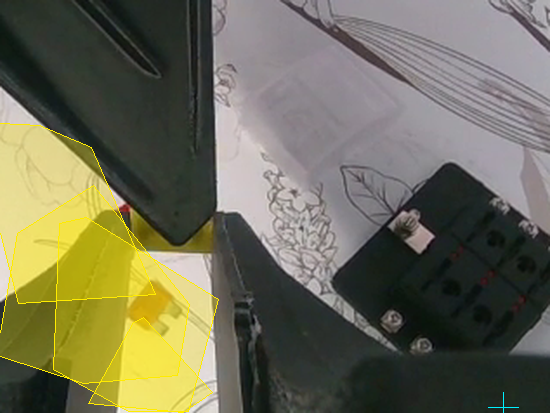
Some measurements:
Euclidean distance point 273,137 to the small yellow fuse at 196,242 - 7.6in
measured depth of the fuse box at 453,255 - 11.7in
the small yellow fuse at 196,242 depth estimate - 5.9in
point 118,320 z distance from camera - 4.6in
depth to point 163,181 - 5.5in
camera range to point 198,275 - 12.0in
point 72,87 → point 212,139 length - 1.2in
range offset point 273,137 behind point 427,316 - 1.8in
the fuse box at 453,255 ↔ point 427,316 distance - 1.1in
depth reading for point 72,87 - 5.1in
